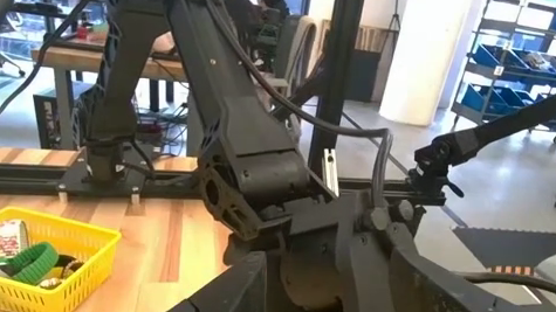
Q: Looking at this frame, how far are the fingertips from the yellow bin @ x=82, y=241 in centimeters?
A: 44.8
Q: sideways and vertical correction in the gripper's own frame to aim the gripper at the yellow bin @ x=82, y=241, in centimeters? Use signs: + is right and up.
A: (-27.6, -15.2)
